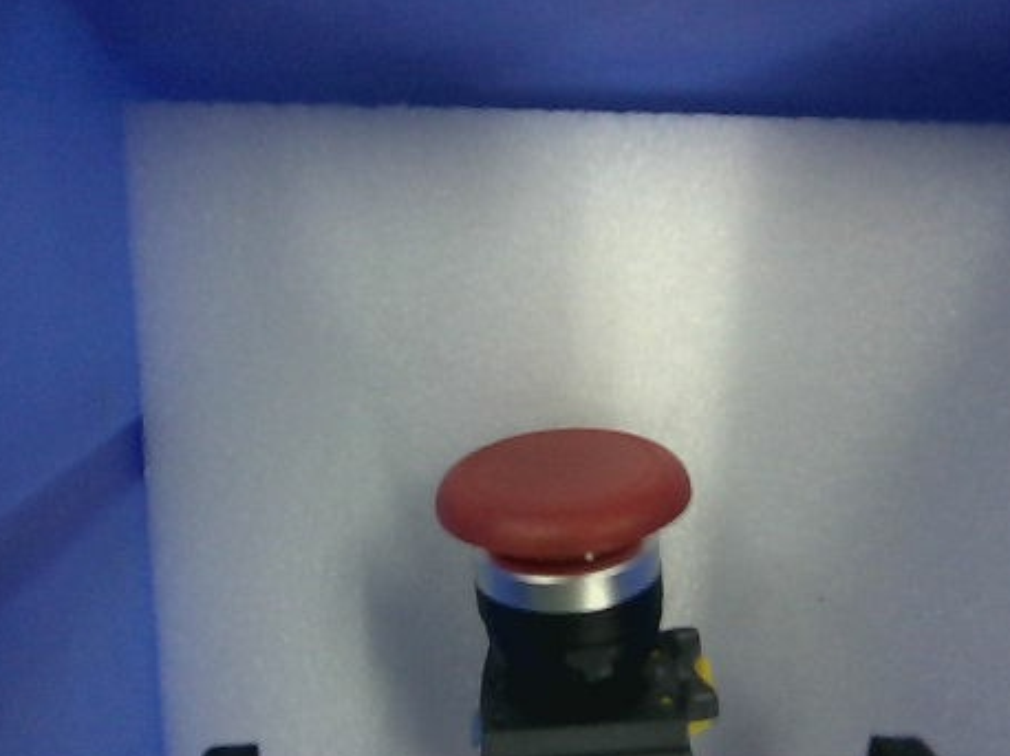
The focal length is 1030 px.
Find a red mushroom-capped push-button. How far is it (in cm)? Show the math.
Location: (563, 499)
Opposite edges: (437, 501), (686, 501)
Apparent span = 686 - 437 = 249 px
True span: about 3.9 cm
Distance from the camera = focal length * true span / apparent span = 1030 * 3.9 / 249 = 16.1 cm
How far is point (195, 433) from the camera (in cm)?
18.0
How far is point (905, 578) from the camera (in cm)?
18.3
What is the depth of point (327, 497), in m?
0.183
